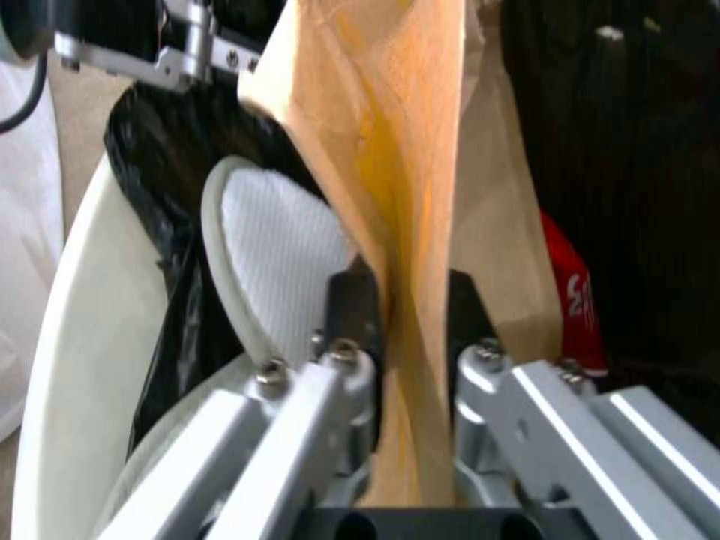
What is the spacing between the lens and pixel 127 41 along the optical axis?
0.183m

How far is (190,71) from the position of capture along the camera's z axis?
0.628ft

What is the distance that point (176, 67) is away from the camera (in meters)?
0.191

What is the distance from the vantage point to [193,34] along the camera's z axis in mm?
186
